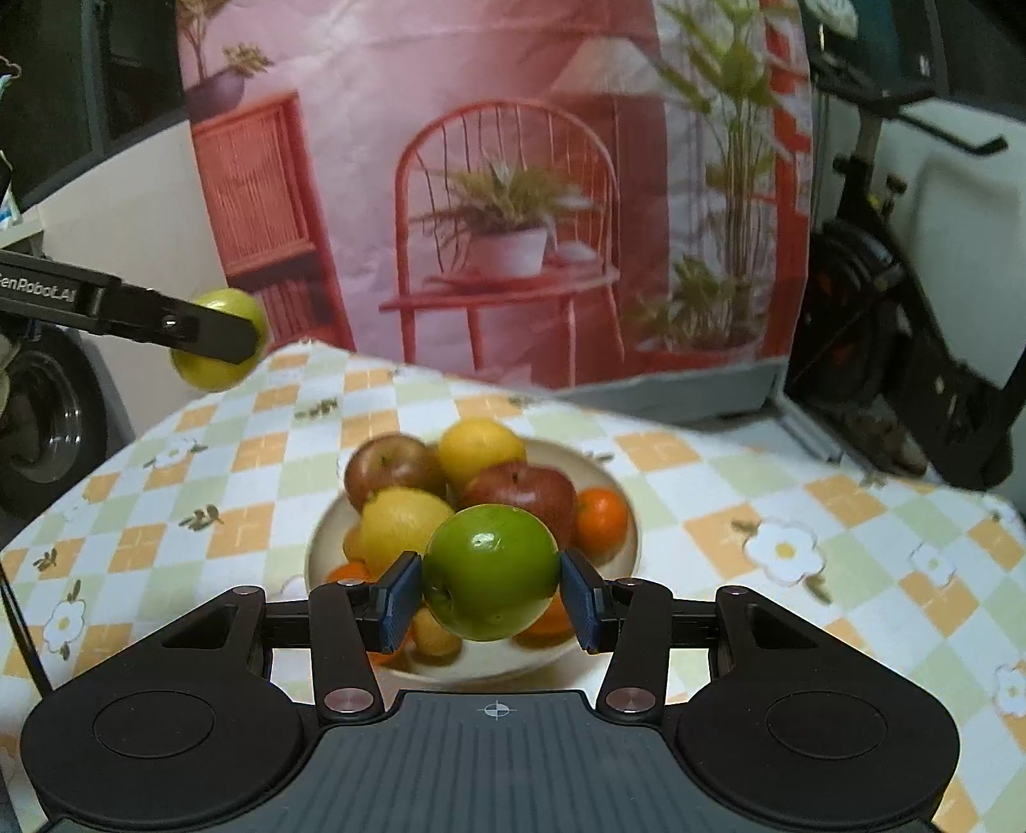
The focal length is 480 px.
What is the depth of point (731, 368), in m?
1.036
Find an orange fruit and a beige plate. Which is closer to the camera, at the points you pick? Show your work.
Orange fruit: at (603, 516), depth ~ 26.0 cm
Beige plate: at (482, 660), depth ~ 22.1 cm
Comparison: 22.1 < 26.0
Answer: beige plate
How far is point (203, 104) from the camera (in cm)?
54.7
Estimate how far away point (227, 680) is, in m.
0.055
